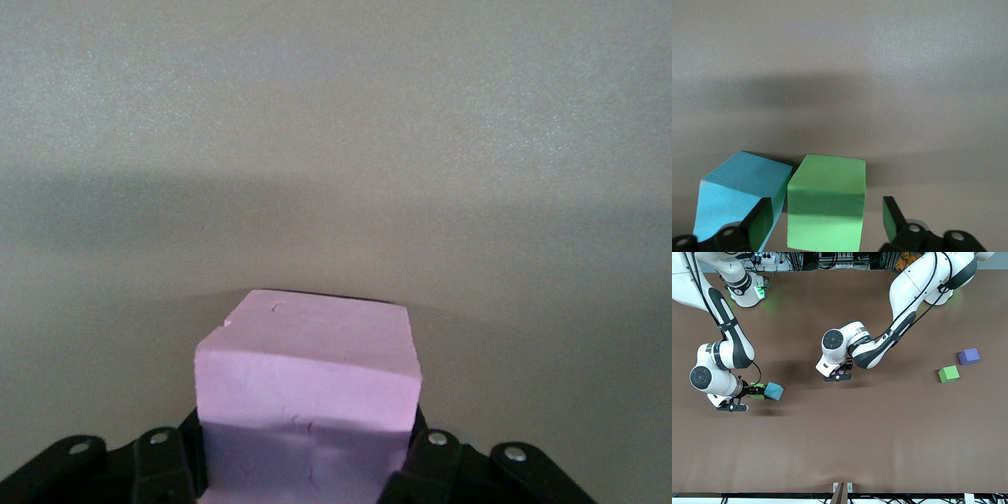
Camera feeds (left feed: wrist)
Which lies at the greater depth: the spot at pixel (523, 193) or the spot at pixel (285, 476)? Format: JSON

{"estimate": "spot at pixel (523, 193)"}

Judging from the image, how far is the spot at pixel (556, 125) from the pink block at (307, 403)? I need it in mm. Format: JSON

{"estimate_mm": 135}

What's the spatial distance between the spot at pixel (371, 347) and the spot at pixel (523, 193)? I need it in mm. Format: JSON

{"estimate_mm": 88}

